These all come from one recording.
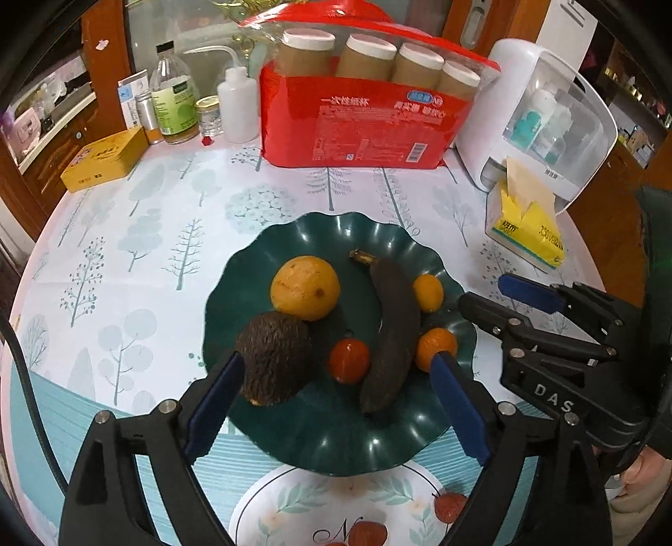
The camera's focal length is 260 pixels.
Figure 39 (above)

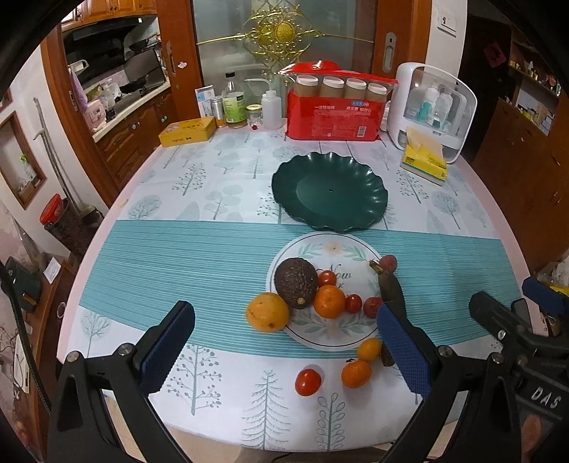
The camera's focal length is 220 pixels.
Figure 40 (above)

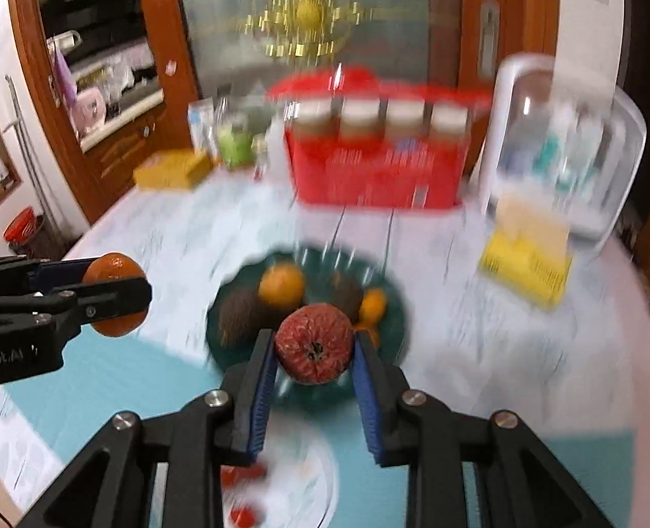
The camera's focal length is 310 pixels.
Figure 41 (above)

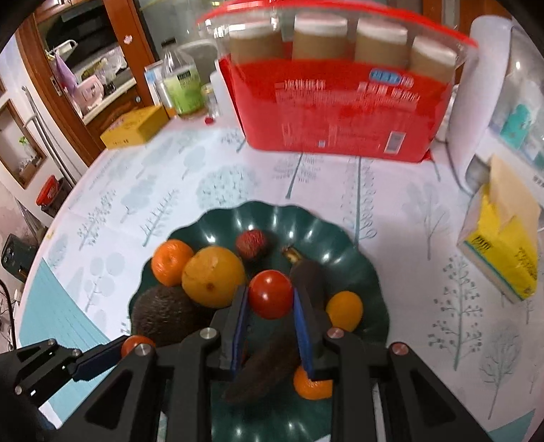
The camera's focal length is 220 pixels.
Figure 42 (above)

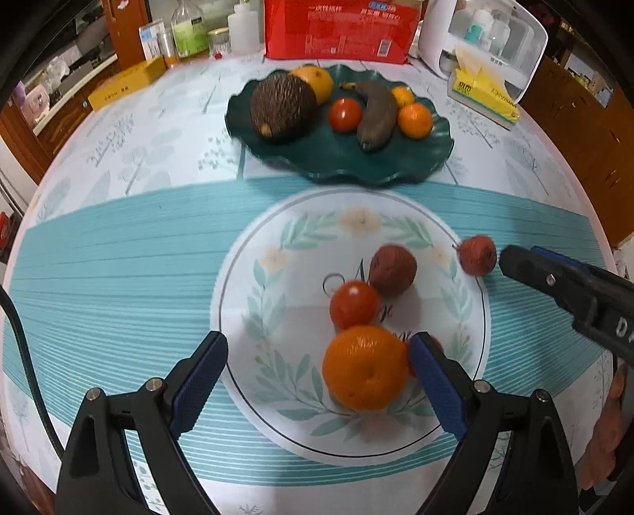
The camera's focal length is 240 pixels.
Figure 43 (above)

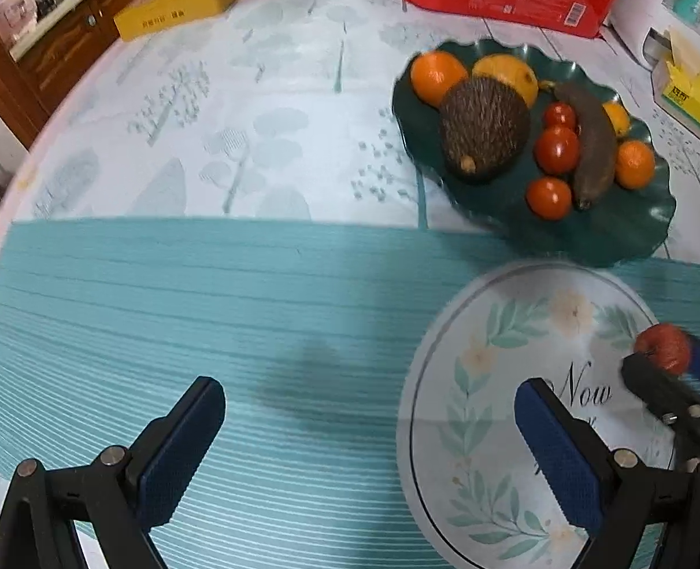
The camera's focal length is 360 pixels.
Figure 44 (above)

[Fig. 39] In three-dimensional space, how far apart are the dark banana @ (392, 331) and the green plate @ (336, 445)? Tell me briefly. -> Approximately 102 millimeters.
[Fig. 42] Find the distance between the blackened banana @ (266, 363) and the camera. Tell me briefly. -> The blackened banana @ (266, 363) sits about 132 millimeters away.
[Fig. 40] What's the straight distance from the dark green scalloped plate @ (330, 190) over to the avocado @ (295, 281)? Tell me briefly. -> That's roughly 252 millimeters.
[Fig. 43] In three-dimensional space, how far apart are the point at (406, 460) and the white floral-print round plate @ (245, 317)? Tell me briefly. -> It comes to 143 millimeters.
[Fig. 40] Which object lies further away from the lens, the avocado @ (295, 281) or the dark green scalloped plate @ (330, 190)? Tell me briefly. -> The dark green scalloped plate, it's more distant.
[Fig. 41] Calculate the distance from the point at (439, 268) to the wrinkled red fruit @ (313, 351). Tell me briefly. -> ~370 millimeters
